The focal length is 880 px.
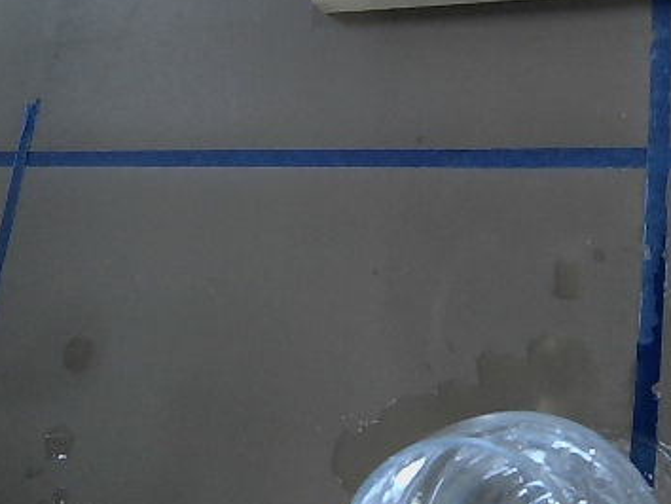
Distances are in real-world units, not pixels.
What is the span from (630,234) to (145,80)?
1.021 ft

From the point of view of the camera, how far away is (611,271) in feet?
1.276

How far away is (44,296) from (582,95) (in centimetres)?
33.8

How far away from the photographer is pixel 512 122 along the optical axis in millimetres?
425

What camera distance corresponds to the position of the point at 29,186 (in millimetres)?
571

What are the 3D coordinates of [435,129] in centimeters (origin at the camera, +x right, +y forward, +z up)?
(5.1, 44.4, 6.3)

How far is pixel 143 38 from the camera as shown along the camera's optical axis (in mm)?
552

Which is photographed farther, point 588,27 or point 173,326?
point 173,326

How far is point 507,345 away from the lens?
1.327ft

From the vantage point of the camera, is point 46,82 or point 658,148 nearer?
point 658,148

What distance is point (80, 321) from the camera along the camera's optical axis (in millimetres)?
527

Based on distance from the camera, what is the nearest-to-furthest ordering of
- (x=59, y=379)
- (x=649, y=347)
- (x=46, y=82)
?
(x=649, y=347)
(x=59, y=379)
(x=46, y=82)

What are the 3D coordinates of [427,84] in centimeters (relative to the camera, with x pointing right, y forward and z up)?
(4.8, 45.1, 8.8)

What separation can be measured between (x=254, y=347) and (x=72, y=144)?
19.5 centimetres

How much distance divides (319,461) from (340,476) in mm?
13

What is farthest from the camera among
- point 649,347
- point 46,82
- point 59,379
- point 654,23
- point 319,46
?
point 46,82

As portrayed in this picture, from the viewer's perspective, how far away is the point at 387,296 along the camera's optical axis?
1.435ft

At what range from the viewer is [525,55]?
0.428m

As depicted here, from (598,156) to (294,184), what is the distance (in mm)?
163

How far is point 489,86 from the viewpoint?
434 mm

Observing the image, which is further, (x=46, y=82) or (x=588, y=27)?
(x=46, y=82)

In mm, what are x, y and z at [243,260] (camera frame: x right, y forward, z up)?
(-50, 482, -4)

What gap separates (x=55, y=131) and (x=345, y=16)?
0.211 meters
